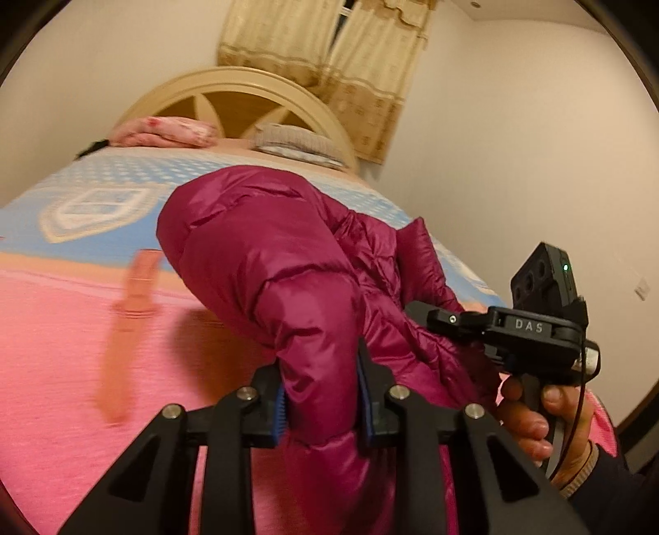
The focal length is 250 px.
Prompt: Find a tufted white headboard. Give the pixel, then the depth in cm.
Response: I don't see the tufted white headboard anywhere in the frame.

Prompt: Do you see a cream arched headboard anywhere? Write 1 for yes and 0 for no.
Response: 1

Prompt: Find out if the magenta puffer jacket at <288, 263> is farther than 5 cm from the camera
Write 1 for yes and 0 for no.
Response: 1

